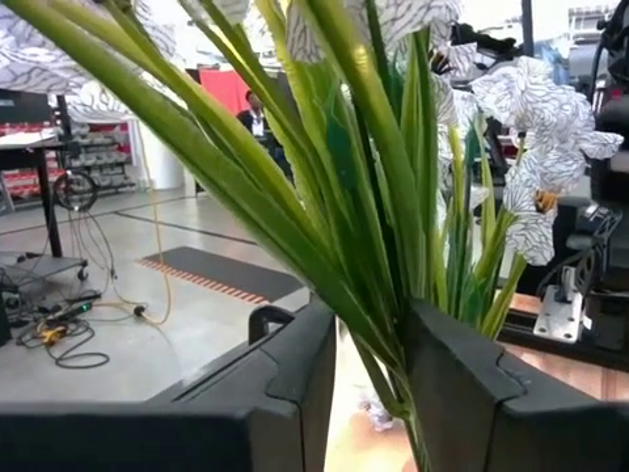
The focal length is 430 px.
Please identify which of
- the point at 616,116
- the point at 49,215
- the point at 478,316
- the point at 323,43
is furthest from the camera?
the point at 49,215

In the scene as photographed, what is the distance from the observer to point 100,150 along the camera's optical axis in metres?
5.495

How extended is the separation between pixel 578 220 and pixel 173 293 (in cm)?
254.4

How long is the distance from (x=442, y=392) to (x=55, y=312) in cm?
293.1

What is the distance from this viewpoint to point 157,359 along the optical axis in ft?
6.780

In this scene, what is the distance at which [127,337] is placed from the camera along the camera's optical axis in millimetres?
2279

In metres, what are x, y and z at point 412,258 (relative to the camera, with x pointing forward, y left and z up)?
(0.105, -0.024, -0.006)

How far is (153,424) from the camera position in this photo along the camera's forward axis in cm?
3.6

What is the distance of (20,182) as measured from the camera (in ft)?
13.021

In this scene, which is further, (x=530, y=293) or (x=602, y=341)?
(x=530, y=293)

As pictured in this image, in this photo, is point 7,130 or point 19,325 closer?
point 19,325

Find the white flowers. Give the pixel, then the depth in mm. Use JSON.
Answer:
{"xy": [549, 110], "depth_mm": 135}

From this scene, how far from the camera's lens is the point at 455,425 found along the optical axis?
0.235ft

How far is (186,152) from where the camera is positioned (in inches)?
3.08

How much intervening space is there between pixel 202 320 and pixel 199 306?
20.8cm

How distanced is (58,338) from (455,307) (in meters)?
2.611

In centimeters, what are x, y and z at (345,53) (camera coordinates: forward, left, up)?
(8.7, -0.6, 3.7)

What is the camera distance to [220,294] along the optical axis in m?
2.805
